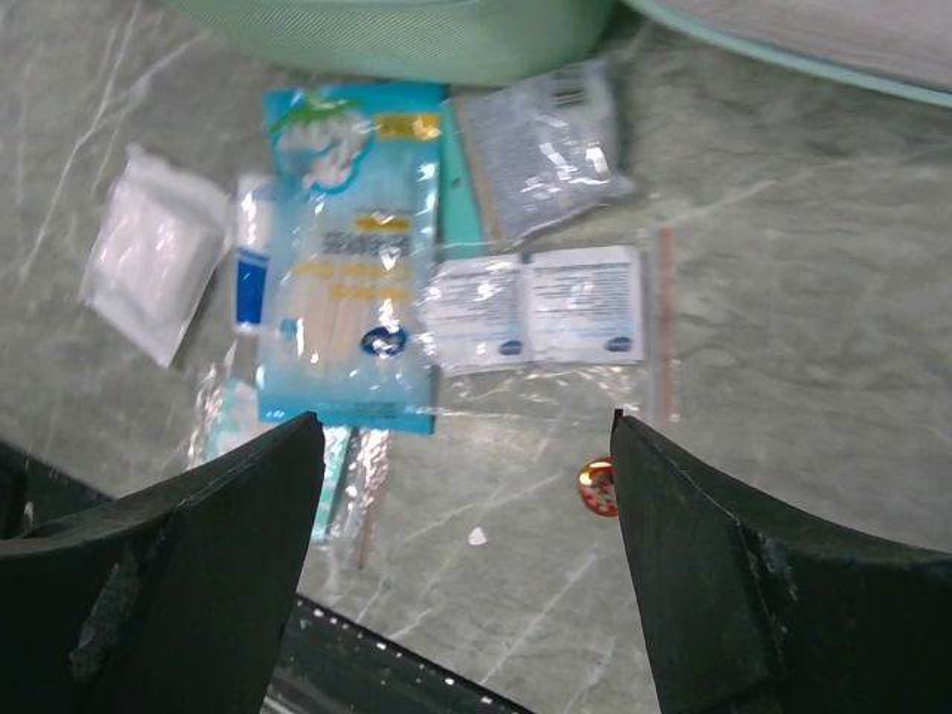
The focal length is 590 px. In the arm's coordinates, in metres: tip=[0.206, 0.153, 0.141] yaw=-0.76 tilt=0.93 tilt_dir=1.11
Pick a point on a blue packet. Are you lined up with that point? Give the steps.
Blue packet: pixel (354, 148)
Where the gripper would land, going straight down: (584, 392)
Error right in the picture ≈ -0.109 m
Error up in the picture ≈ 0.119 m
Picture right, in the arm's axes = (cos(yaw), sin(yaw)) = (cos(-0.76), sin(-0.76)) = (0.725, -0.689)
Picture up, in the arm's axes = (-sin(yaw), cos(yaw)) = (0.689, 0.725)
Move = error right × picture right + error up × picture up = -0.109 × (0.725, -0.689) + 0.119 × (0.689, 0.725) = (0.003, 0.161) m
Target = tip + move = (0.206, 0.153) + (0.003, 0.161) = (0.209, 0.314) m
Length of the move = √(0.003² + 0.161²) = 0.161 m
Lined up (within 0.02 m)? 0.161 ≥ 0.02, so no
